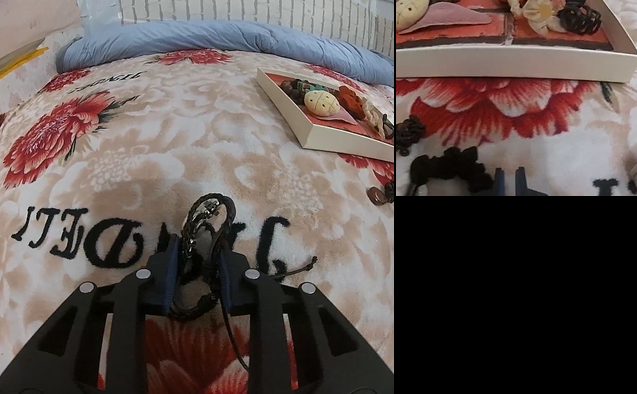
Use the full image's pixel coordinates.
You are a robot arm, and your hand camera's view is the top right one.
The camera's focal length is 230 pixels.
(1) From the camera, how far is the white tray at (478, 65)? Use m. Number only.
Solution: 0.189
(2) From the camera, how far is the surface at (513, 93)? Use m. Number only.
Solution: 0.192
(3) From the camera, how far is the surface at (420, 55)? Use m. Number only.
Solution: 0.178
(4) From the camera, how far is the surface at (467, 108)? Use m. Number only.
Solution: 0.179
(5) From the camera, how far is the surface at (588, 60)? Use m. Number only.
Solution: 0.183
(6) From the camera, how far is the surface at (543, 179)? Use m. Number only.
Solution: 0.140
